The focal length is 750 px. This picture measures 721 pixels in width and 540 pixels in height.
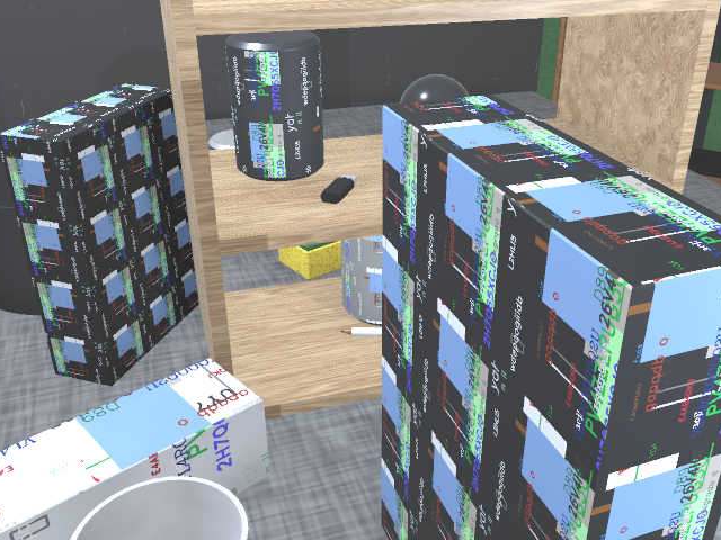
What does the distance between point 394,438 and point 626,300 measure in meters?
0.26

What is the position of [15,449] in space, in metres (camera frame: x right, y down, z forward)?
(-0.213, 0.111, 0.475)

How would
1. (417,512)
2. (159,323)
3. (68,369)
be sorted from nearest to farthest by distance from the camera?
(417,512) < (68,369) < (159,323)

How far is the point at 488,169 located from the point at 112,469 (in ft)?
1.00

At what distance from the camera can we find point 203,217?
20.12 inches

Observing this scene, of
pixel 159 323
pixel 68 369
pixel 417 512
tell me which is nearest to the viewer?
pixel 417 512

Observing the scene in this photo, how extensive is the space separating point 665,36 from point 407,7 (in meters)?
0.24

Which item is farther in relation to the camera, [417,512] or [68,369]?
[68,369]

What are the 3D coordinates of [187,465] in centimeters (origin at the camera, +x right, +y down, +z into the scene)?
(-11.1, 12.6, 49.0)

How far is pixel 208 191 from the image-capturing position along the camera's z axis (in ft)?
1.65

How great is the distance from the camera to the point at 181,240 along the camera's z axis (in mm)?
714

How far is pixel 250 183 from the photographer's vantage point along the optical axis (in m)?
0.61

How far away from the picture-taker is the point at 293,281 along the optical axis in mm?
803

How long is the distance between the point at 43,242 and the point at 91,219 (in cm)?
4.3

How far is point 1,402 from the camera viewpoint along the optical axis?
2.062 feet

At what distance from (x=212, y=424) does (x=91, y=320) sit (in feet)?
0.60

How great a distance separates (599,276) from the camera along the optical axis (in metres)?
0.22

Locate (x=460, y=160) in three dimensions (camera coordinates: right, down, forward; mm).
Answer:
(40, -44, 298)

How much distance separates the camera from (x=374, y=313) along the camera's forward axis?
0.69 m

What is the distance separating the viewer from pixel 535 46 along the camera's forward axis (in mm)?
1447

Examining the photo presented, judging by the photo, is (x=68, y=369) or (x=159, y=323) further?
(x=159, y=323)

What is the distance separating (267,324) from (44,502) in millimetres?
297
